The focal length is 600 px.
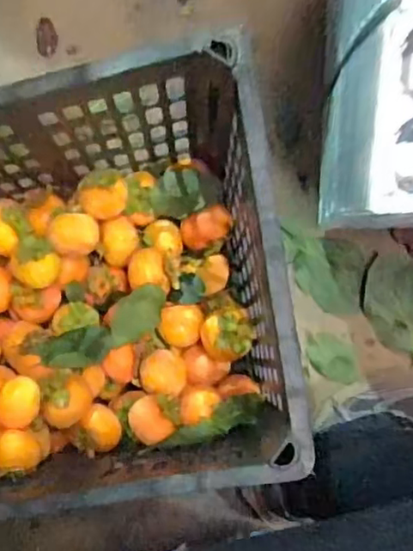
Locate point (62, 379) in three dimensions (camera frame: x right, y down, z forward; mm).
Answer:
(-150, 108, 606)

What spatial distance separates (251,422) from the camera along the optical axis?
604mm

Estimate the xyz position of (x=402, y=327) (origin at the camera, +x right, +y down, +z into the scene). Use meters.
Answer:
(0.225, 0.068, 0.753)

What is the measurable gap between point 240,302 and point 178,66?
0.277 meters

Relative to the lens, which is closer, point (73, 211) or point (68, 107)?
point (68, 107)

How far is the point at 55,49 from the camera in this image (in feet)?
2.623

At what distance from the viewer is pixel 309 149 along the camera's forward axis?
2.599 feet

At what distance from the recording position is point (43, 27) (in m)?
0.792

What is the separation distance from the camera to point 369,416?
2.254 feet

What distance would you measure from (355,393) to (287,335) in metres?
0.303

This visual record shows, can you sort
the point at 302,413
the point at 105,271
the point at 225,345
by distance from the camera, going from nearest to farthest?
the point at 302,413
the point at 225,345
the point at 105,271

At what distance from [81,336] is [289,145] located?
0.352 meters

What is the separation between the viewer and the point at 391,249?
29.94 inches

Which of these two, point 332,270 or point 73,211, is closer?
point 73,211

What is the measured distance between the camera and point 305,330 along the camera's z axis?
2.489 ft

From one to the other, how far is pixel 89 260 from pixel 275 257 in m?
0.306

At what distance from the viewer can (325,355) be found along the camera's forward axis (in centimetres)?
75.4

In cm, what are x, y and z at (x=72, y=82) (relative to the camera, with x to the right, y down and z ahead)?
(-10.9, -15.0, 50.8)

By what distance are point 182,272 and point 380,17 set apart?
0.292 metres

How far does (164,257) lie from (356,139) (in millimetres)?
215

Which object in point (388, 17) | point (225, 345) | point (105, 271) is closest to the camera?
point (388, 17)

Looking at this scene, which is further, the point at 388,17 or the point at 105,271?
the point at 105,271

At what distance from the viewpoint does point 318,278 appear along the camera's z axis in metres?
0.765
